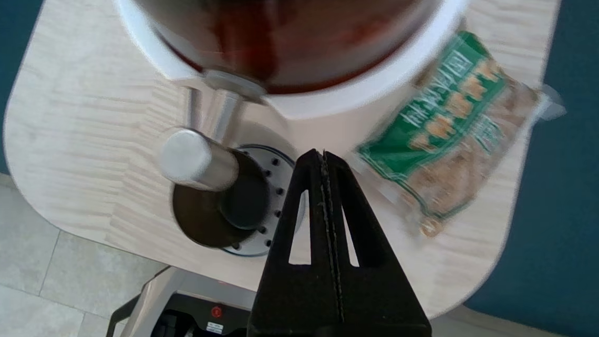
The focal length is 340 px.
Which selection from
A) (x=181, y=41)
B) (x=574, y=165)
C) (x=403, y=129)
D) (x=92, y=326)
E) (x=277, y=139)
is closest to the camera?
(x=181, y=41)

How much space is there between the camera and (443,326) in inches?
39.75

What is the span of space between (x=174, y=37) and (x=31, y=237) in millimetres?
1372

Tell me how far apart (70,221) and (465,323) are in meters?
1.058

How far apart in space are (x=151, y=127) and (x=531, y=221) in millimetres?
702

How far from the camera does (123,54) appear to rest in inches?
16.79

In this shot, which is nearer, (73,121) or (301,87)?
(301,87)

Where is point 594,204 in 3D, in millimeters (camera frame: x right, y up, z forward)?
(569, -69, 661)

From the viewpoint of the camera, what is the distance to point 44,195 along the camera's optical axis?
41.4cm

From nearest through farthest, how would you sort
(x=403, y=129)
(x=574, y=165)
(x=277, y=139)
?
(x=403, y=129) < (x=277, y=139) < (x=574, y=165)

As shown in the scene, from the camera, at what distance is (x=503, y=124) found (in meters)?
0.308

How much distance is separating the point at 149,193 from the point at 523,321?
728 millimetres

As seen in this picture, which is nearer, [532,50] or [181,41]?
[181,41]

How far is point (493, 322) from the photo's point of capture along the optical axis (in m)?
0.998

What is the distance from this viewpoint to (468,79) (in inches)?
11.62

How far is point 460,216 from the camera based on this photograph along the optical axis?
0.386m

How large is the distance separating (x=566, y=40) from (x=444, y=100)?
2.007 feet

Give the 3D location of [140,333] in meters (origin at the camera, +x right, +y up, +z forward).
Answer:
(-0.421, -0.435, 0.856)

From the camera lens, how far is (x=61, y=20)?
1.437 feet

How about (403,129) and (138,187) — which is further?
(138,187)

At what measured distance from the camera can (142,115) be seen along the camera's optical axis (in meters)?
0.416

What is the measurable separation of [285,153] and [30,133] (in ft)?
1.121

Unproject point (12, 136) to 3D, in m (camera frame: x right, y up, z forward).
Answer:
(-0.375, 0.042, 0.425)
